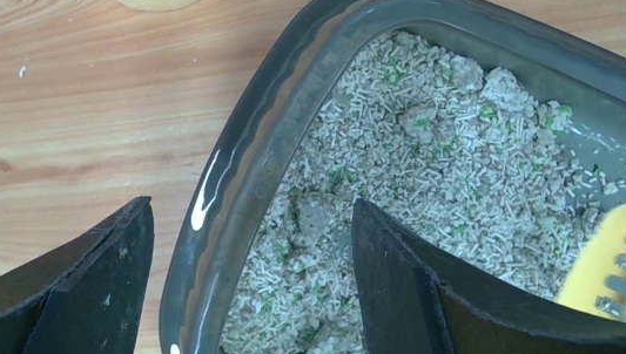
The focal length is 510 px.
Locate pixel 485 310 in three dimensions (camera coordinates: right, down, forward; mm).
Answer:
(25, 19, 79)

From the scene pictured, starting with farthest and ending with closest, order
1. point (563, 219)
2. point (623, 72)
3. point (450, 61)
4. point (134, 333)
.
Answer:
point (563, 219) → point (450, 61) → point (623, 72) → point (134, 333)

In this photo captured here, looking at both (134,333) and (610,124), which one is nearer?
(134,333)

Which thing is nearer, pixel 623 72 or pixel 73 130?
pixel 623 72

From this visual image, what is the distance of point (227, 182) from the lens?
21.7 centimetres

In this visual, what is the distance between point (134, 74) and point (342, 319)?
0.20m

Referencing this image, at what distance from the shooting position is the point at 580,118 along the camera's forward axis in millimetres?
323

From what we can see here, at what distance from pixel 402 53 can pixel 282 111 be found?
12.5 centimetres

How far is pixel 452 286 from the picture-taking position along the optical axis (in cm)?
9.0

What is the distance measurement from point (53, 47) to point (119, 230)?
0.843ft

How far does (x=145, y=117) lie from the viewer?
0.32 meters

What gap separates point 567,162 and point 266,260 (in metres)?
0.19

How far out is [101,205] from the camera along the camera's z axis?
32.0 centimetres

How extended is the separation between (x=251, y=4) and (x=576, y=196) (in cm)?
23.4

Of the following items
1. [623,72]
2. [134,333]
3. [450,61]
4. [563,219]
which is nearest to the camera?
[134,333]

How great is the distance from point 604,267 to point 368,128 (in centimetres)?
15.5

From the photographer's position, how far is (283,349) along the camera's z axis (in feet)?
1.04

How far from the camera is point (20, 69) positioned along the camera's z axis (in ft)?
1.02

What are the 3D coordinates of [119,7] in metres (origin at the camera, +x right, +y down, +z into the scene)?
(-0.126, -0.110, 0.312)

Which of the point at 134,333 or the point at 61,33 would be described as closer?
the point at 134,333

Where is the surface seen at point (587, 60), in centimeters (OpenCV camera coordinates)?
(12.3, -5.3, 23.9)

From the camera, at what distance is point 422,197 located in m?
0.32

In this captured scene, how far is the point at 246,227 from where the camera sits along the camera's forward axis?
0.695ft
